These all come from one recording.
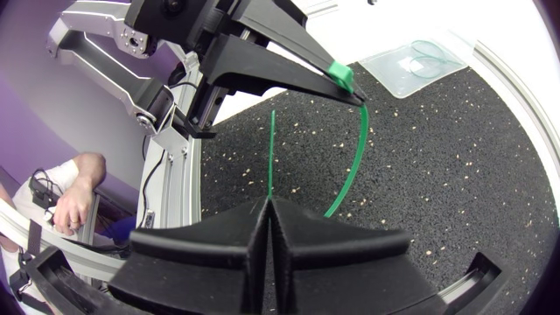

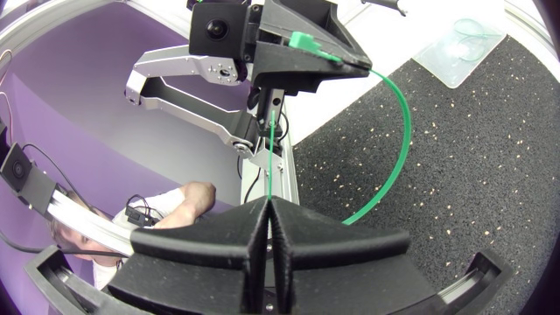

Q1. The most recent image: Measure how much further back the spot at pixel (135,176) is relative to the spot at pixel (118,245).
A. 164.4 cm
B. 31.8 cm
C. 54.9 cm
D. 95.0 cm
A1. D

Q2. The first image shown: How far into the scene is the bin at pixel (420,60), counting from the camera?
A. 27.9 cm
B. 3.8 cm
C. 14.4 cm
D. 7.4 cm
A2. A

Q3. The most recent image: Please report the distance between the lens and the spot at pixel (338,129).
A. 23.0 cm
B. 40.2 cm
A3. B

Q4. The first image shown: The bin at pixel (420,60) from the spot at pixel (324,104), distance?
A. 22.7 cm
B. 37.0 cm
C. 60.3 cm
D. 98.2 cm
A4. A

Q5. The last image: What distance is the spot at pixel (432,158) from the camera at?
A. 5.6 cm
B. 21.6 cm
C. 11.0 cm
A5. B

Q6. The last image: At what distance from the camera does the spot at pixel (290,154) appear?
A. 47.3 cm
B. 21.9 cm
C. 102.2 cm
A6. A

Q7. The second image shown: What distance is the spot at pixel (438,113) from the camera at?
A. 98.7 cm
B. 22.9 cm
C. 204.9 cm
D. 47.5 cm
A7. B

